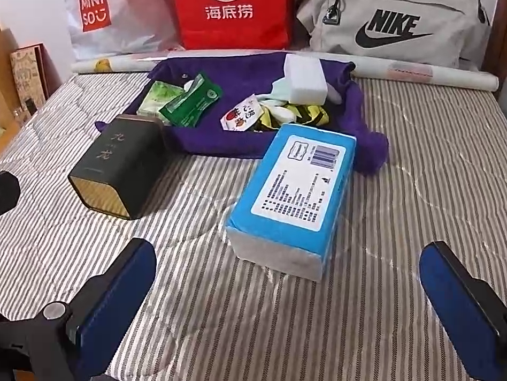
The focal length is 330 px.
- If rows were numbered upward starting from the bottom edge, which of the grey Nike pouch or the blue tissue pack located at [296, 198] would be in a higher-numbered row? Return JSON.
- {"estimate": "the grey Nike pouch"}
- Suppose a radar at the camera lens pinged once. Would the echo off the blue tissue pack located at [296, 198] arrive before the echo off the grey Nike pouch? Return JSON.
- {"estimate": "yes"}
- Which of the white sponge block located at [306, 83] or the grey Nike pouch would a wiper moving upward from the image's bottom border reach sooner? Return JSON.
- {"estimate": "the white sponge block"}
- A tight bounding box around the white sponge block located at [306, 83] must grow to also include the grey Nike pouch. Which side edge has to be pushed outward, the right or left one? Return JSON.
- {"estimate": "right"}
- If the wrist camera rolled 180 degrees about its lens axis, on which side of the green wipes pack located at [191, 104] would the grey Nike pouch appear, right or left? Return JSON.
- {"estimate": "left"}
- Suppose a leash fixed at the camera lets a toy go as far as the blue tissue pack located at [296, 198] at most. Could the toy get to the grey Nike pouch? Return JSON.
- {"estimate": "no"}
